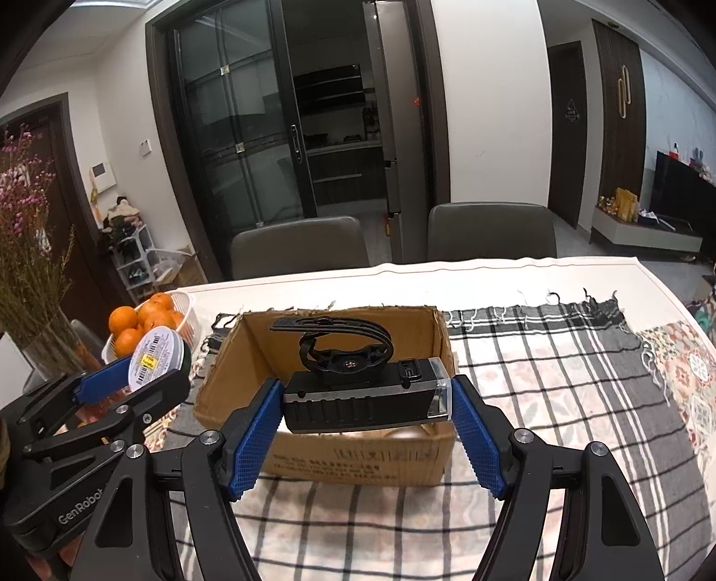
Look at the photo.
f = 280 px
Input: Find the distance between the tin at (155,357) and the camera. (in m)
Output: About 0.133 m.
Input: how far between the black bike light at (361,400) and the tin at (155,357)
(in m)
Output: About 0.126 m.
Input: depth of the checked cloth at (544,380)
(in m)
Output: About 0.337 m.
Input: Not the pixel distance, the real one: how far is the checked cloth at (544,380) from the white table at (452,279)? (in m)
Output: About 0.301 m.
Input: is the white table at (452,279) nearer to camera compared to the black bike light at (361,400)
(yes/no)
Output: No.
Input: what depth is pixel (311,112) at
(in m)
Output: About 3.011 m.
